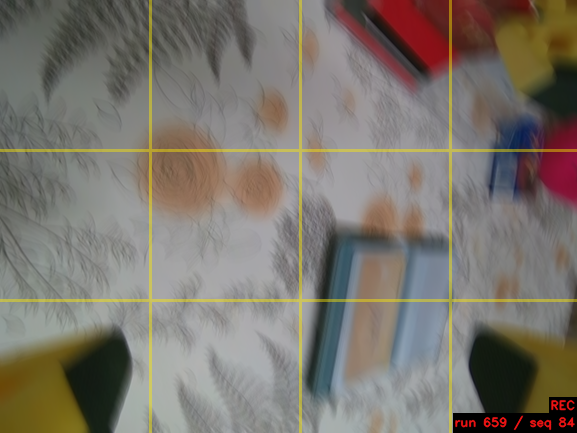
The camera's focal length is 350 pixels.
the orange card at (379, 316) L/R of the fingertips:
right
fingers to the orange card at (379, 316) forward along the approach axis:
120 millimeters
